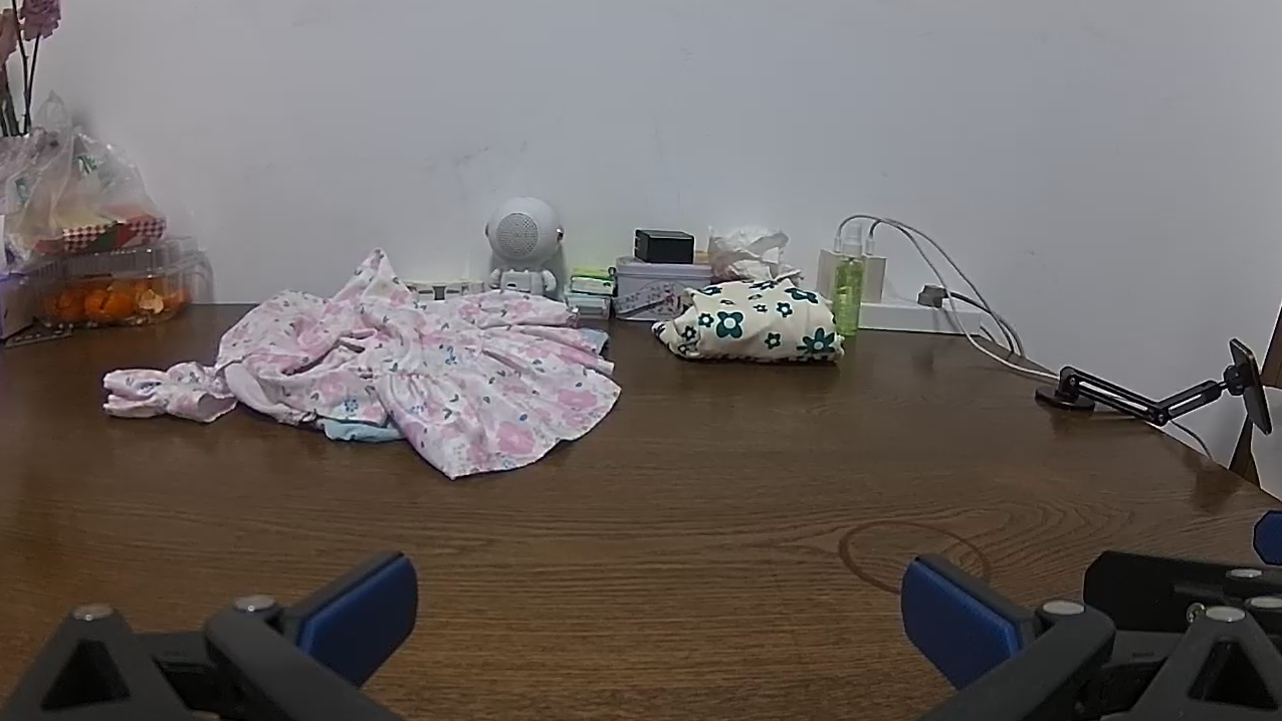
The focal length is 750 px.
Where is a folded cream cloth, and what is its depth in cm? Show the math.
Pixel: (752, 324)
Opposite edges: (678, 312), (833, 318)
Size in pixels = sqrt((833 - 678)**2 + (318 - 312)**2) = 155 px
Physical size ~ 14.1 cm
Distance = focal length * physical size / size in pixels = 750 * 14.1 / 155 = 68.2 cm
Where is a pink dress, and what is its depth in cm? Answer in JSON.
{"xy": [401, 377], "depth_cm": 47.5}
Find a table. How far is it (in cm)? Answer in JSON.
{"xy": [662, 520], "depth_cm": 38.4}
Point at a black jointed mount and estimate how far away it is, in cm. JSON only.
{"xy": [1159, 413], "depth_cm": 58.6}
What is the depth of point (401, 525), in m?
0.355
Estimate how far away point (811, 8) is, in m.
0.809
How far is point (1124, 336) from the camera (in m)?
0.977
